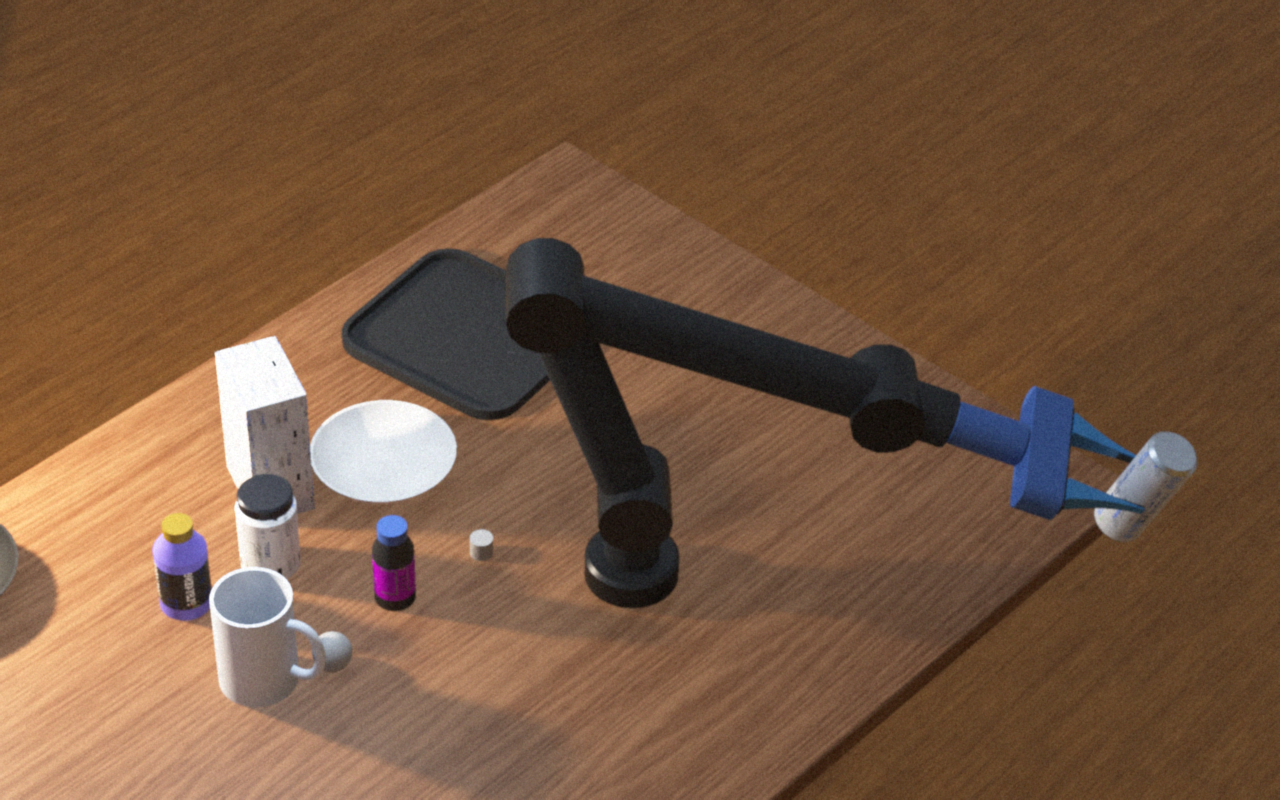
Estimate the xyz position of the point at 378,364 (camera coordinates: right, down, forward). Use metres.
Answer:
(-0.288, -0.039, 3.039)

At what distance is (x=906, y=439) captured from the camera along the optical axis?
2.711 m

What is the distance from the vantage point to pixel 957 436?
107.07 inches

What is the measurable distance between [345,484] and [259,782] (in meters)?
0.401

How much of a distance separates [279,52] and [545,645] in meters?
2.143

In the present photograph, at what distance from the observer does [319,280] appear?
4.225 metres

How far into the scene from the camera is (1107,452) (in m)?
2.777

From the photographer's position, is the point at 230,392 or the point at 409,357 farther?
the point at 409,357

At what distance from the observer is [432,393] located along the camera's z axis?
9.878ft

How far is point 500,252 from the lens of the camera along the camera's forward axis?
320.1cm

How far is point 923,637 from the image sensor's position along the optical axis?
2774 mm

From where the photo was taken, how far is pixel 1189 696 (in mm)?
3649

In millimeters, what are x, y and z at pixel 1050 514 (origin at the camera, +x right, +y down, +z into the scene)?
(403, 112, 2707)

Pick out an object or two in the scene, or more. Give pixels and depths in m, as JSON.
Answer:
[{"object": "bottle", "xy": [182, 569], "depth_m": 2.715}, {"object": "mug", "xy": [259, 638], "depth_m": 2.618}]

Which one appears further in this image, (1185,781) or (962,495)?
(1185,781)

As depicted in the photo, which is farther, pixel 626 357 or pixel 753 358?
pixel 626 357

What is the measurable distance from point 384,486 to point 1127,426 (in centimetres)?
149.5

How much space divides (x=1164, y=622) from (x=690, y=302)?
980 mm
